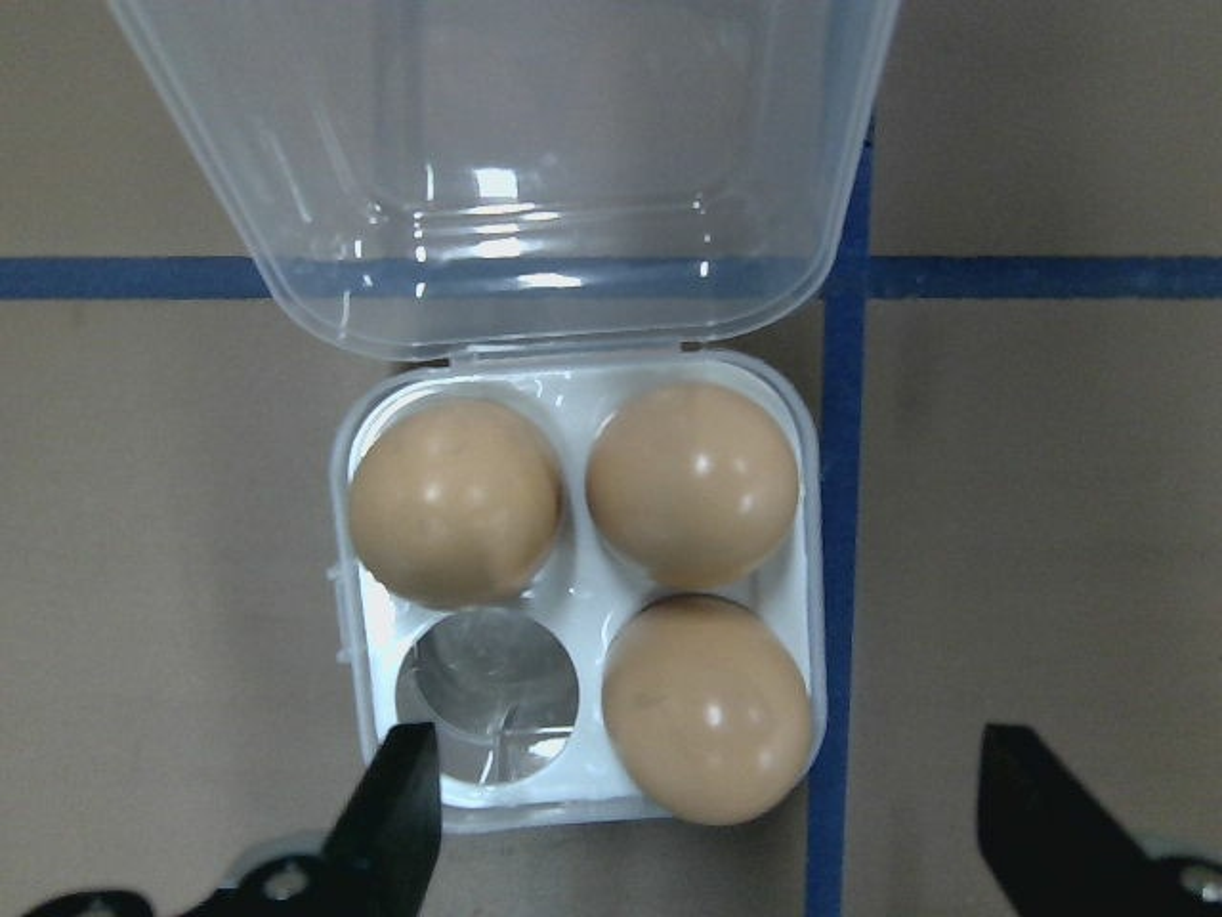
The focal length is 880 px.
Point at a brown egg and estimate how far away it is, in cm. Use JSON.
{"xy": [707, 705], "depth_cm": 16.5}
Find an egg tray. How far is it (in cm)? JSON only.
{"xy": [587, 591], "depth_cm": 19.0}
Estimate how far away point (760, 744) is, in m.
0.166
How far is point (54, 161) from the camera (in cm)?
20.5
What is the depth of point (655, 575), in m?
0.169
